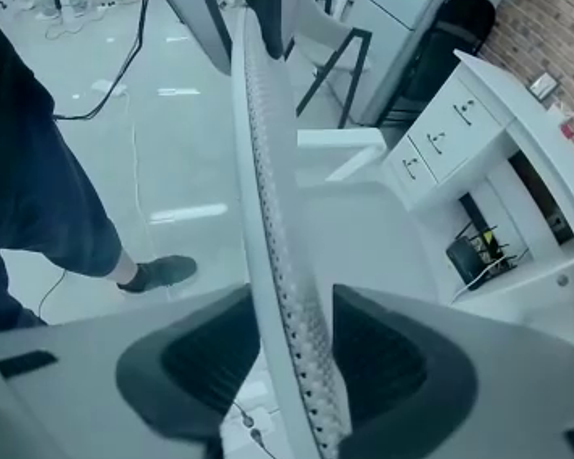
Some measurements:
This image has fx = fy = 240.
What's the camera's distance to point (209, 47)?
roughly 14 cm
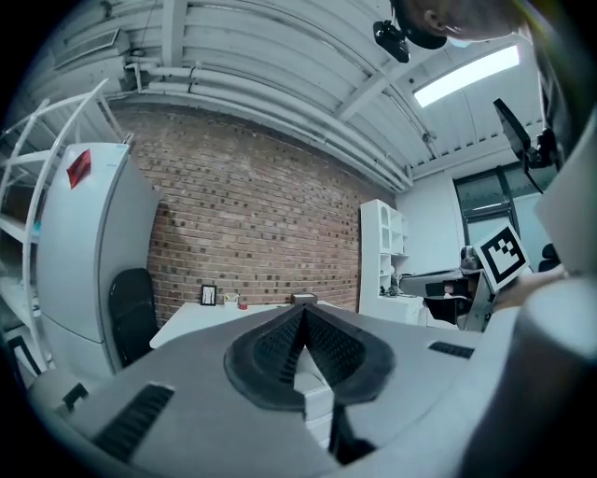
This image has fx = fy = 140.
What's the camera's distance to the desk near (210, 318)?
roughly 67 cm
